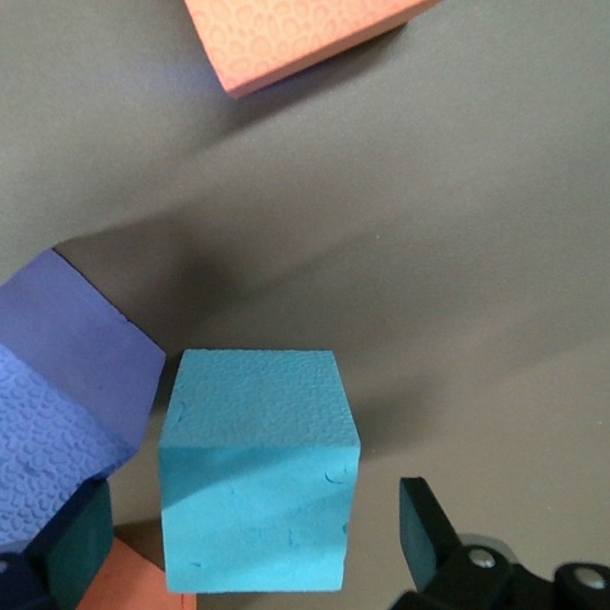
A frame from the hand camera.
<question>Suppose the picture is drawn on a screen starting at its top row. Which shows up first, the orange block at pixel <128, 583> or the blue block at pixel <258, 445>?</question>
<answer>The blue block.</answer>
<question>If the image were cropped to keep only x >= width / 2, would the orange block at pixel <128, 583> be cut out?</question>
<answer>Yes.</answer>
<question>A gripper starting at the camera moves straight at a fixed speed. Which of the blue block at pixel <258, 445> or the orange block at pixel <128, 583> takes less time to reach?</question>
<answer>The blue block.</answer>
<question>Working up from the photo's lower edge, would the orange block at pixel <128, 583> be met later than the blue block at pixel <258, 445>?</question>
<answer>No.</answer>
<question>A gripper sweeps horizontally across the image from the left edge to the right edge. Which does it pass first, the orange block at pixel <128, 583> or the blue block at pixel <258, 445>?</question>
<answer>The orange block.</answer>
